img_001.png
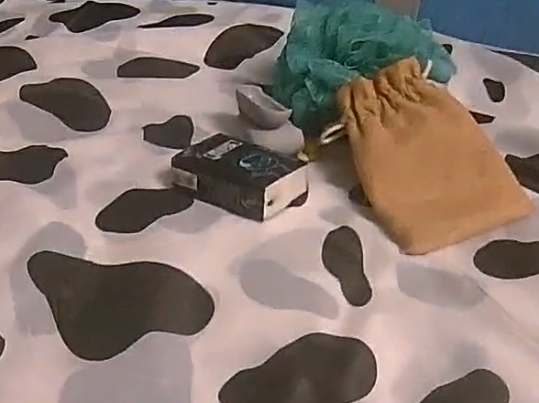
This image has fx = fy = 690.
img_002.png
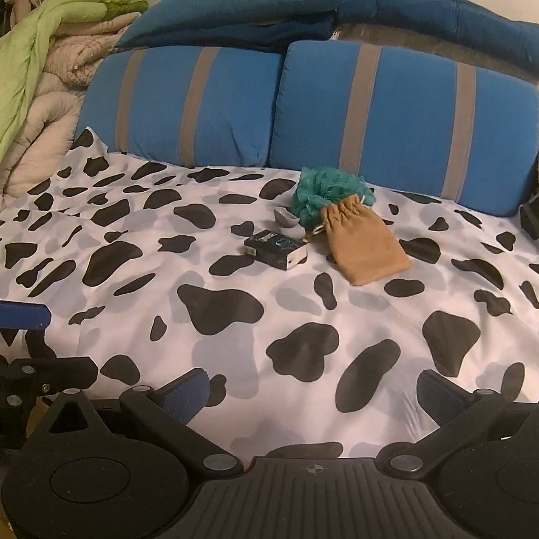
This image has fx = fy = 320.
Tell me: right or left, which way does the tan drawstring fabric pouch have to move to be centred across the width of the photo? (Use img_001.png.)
left

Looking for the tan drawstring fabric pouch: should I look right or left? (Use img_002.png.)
right

